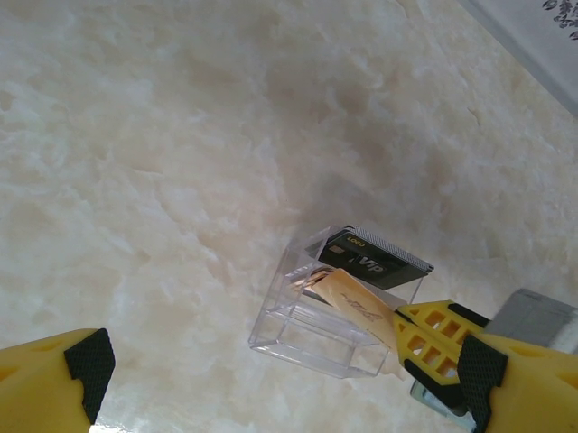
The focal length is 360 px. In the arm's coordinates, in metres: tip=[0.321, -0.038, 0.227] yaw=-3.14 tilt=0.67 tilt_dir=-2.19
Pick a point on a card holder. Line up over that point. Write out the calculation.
Card holder: at (312, 331)
Going straight down, the gripper lands at: (173, 279)
Offset right in the image ≈ 0.126 m
Offset up in the image ≈ -0.051 m
Image right, in the arm's axes = (cos(yaw), sin(yaw)) = (cos(-3.14), sin(-3.14)) = (-1.000, -0.002)
Image up, in the arm's axes = (-sin(yaw), cos(yaw)) = (0.002, -1.000)
Move = offset right · image right + offset up · image up = 0.126 · (-1.000, -0.002) + (-0.051) · (0.002, -1.000) = (-0.126, 0.051) m
New position = tip + move = (0.321, -0.038) + (-0.126, 0.051) = (0.195, 0.013) m
Length of the move = √((-0.126)² + 0.051²) = 0.136 m
Lined up already (within 0.02 m)? 0.136 ≥ 0.02, so no
